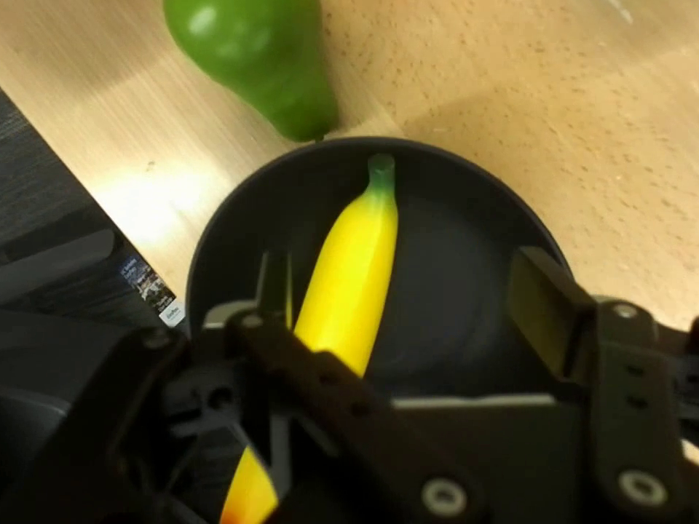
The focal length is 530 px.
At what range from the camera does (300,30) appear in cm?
22.8

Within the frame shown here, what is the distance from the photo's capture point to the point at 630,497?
0.067 metres

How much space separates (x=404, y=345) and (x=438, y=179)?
92 millimetres

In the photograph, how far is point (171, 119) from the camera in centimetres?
30.7

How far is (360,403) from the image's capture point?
8.3 cm

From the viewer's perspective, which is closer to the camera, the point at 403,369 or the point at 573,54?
the point at 573,54

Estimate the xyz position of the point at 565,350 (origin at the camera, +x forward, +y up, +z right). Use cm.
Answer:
(12.9, -2.1, 5.1)

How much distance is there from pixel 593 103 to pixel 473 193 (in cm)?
6.5

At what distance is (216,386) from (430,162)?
0.165m

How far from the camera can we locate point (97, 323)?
131.8 centimetres

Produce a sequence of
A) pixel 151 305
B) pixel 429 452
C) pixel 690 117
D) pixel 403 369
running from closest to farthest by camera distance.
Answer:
pixel 429 452 < pixel 690 117 < pixel 403 369 < pixel 151 305

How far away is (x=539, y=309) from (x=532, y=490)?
7.5 cm

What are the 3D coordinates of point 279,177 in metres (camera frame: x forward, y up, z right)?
(0.250, 0.039, -0.033)

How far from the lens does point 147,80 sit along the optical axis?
306 mm

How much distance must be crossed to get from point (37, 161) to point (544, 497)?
1.464m

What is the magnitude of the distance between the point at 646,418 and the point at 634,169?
195 mm

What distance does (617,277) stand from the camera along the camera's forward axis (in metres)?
0.258

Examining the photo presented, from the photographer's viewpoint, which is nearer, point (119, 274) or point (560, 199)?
point (560, 199)

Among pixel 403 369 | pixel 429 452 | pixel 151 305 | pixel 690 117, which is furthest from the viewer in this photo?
pixel 151 305

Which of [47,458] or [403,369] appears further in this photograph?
[403,369]

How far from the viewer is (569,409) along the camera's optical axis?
0.092 meters

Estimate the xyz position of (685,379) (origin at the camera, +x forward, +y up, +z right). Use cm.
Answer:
(11.5, -2.5, 7.0)

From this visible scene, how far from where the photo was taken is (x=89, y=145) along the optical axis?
32.4 cm
